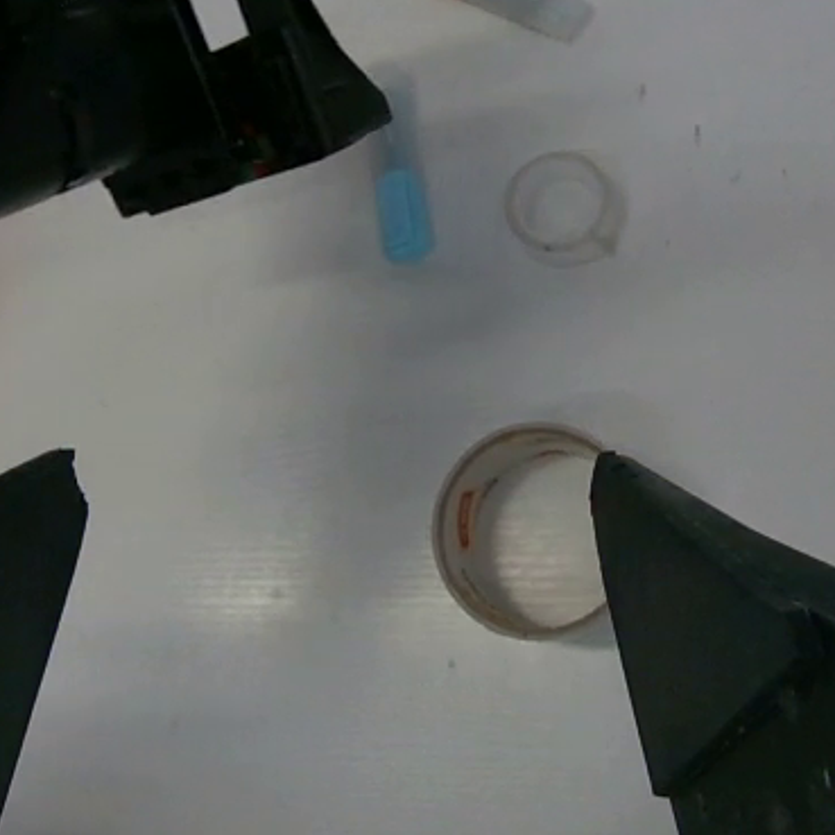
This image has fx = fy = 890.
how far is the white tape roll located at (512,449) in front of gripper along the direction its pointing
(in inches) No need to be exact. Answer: Still 5 in.
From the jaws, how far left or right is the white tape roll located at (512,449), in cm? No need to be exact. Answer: About 7 cm right.
